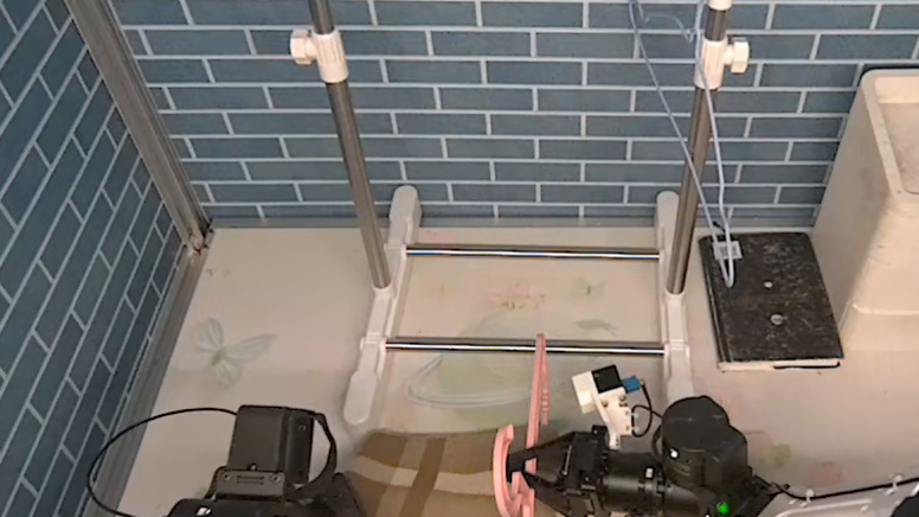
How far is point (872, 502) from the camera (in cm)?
58.6
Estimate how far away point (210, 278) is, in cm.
117.3
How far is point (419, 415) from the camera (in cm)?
104.9
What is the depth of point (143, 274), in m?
1.146
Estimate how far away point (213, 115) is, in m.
1.127
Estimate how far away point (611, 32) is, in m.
1.032
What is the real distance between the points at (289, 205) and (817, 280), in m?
0.743
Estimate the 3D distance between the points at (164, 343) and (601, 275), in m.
0.593
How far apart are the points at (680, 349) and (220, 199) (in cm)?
69.0
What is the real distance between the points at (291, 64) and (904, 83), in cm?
68.4
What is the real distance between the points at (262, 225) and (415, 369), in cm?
38.3
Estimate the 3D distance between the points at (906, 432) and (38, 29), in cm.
105.8
